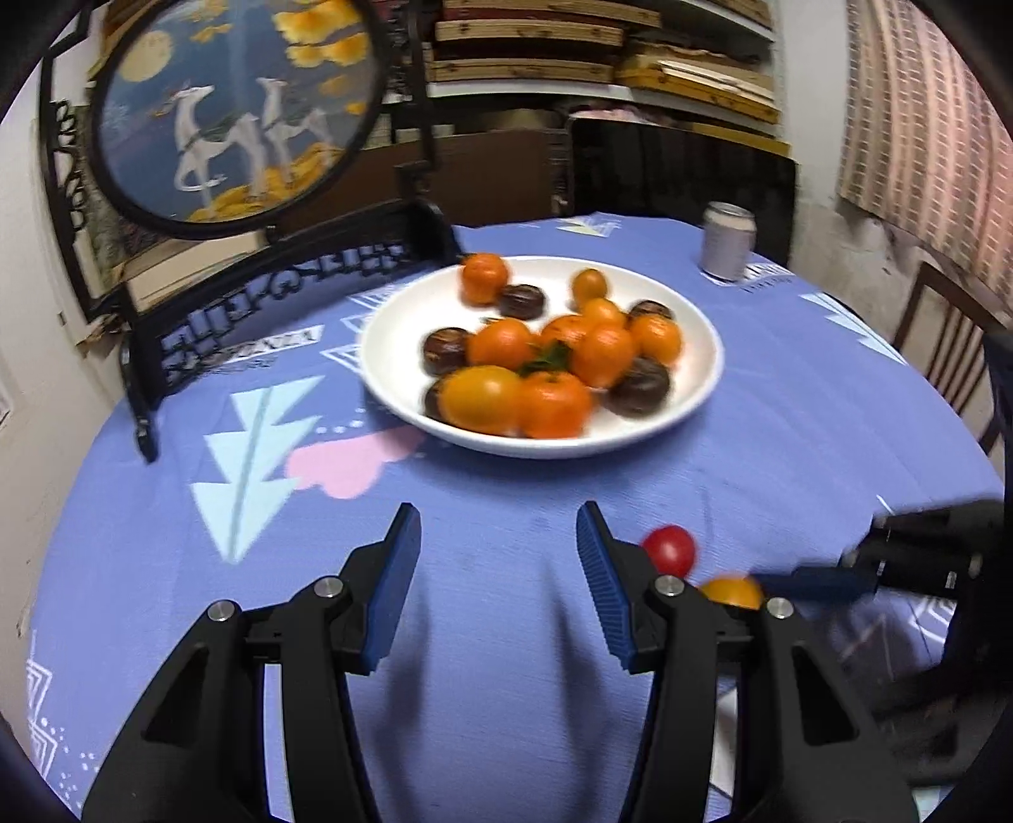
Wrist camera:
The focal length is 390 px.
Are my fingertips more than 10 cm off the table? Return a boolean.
False.
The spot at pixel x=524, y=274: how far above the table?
About 1.9 cm.
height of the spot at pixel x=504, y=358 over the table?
About 3.6 cm.
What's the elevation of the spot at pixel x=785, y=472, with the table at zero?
About 0.0 cm.
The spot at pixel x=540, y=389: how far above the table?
About 3.9 cm.
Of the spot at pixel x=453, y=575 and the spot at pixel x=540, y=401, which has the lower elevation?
The spot at pixel x=453, y=575.
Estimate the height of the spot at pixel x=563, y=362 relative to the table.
About 4.1 cm.
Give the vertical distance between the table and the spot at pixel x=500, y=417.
About 4.1 cm.
